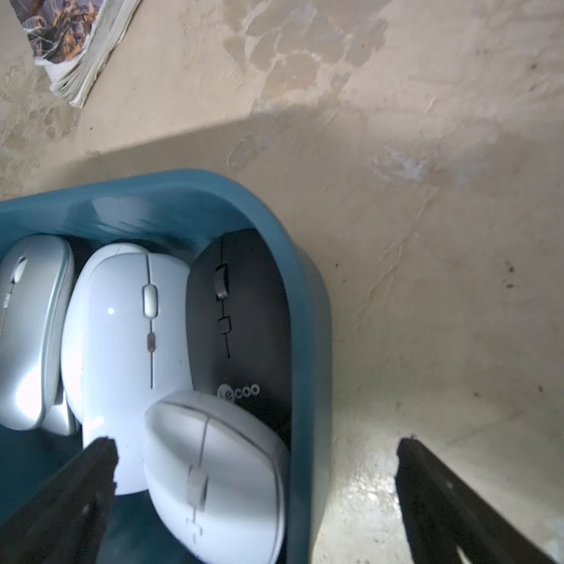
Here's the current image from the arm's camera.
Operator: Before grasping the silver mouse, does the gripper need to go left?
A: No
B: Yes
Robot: B
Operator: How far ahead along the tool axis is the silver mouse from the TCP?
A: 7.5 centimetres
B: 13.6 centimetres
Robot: A
